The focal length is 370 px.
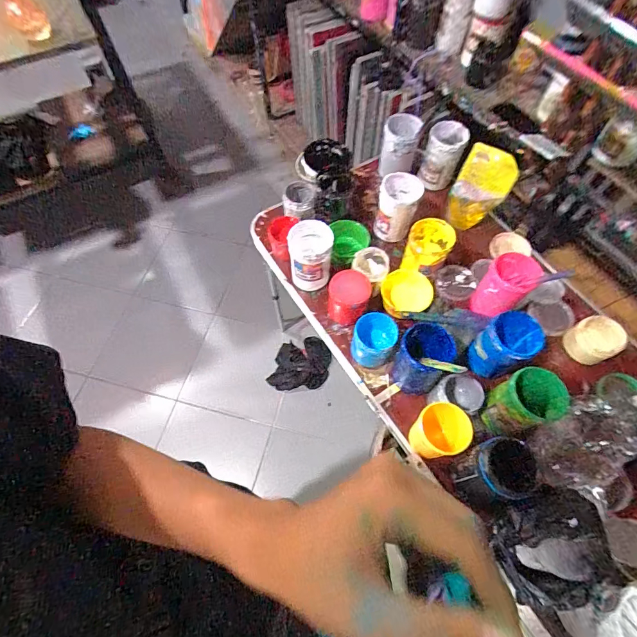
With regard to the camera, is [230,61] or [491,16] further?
[230,61]

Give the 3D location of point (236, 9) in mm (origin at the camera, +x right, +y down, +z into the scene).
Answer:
(-389, -1468, 1750)

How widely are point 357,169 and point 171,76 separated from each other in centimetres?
172.0

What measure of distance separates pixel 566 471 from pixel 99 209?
82.61 inches

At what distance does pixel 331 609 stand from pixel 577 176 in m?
1.225

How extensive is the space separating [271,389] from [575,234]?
4.486ft

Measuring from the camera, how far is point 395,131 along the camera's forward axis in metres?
0.928

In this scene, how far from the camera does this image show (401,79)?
4.163 ft

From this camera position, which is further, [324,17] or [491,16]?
[324,17]

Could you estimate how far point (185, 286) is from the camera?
1.734 metres

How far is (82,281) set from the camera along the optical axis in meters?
1.726

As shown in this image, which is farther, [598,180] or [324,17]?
[324,17]

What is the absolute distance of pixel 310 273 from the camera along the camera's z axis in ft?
2.721

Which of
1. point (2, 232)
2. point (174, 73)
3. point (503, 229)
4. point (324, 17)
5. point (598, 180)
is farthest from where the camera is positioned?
point (174, 73)

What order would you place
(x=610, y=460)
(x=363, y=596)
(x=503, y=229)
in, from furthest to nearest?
1. (x=503, y=229)
2. (x=610, y=460)
3. (x=363, y=596)

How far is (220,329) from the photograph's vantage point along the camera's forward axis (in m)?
1.593

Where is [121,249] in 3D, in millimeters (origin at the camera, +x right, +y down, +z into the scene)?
(-981, -344, 1837)

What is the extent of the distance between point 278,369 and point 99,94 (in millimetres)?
1585

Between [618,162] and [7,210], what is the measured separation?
2.306 meters

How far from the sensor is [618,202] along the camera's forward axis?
1373 mm

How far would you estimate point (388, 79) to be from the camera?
130.8cm

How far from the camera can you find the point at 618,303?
1.479 metres

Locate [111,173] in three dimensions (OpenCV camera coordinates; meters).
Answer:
(-1.002, -0.704, 1.783)
